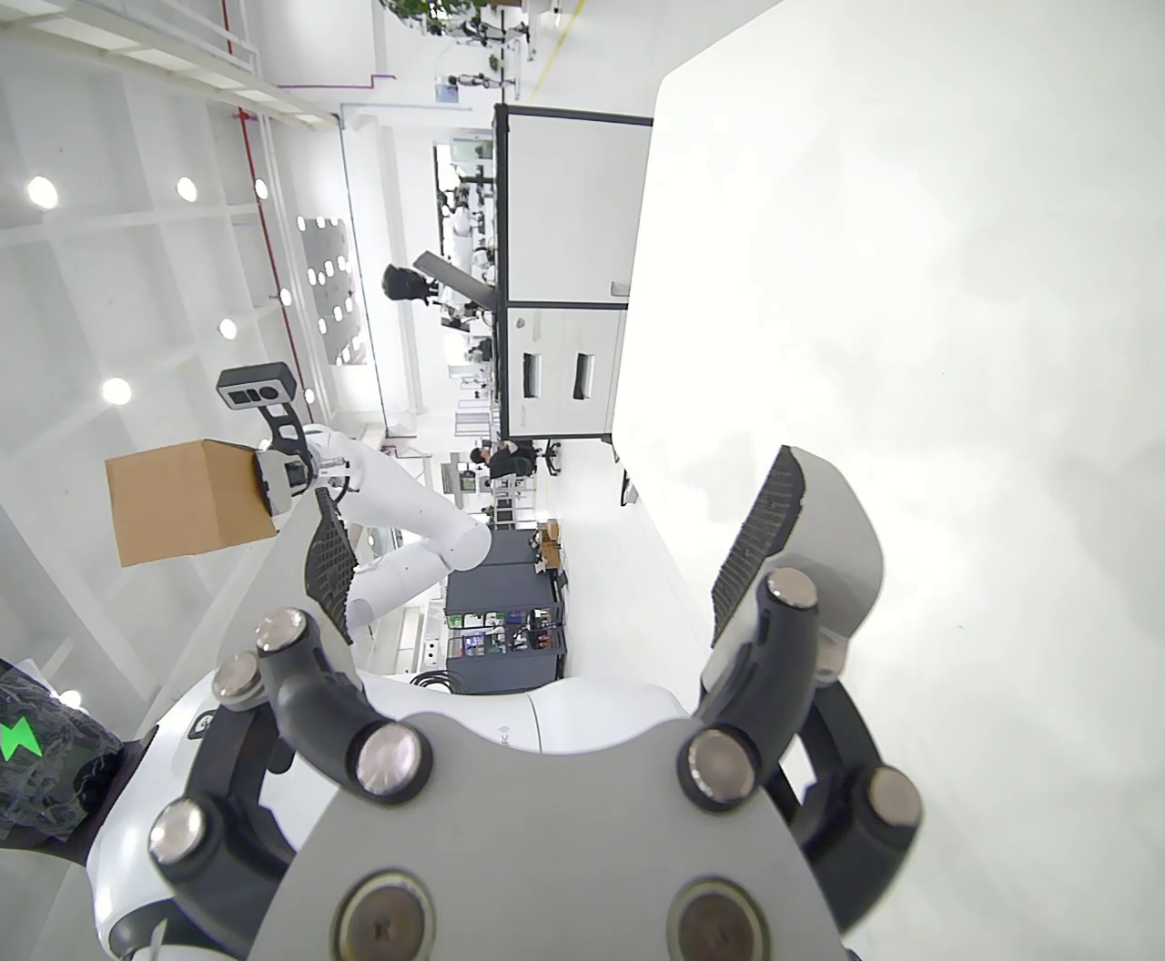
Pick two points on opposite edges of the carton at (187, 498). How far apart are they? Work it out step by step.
Real size ≈ 8.3 cm
Opposite edges: (176, 444), (199, 554)
Size in pixels = sqrt((199 - 176)^2 + (554 - 444)^2) = 112 px
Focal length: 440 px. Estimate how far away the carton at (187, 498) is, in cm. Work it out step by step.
Depth = focal length * real size / size in pixels = 440 * 8.3 / 112 = 32.6 cm
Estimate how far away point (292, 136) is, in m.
6.629
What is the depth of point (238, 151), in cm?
615.8
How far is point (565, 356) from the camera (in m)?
1.060
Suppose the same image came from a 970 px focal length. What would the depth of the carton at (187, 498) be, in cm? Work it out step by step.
Depth = focal length * real size / size in pixels = 970 * 8.3 / 112 = 71.9 cm
